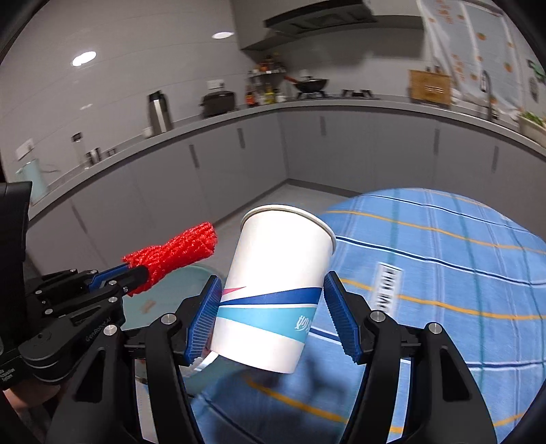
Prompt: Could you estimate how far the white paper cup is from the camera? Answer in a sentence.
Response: It's 95 mm away.

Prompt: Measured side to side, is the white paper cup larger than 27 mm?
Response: Yes.

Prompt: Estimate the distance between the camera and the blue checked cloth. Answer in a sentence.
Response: The depth is 237 mm.

